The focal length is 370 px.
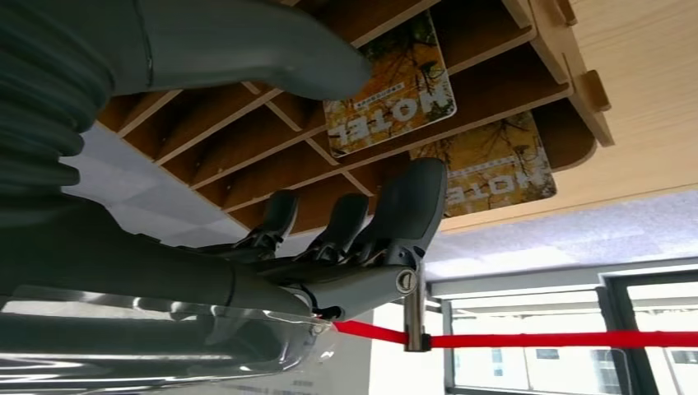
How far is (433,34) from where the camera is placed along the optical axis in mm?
165

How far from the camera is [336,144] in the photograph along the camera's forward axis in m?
0.184

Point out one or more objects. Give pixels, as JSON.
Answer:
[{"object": "hotel card", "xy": [387, 82]}]

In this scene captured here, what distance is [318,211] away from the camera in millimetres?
255

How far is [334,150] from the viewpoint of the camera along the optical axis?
0.184m
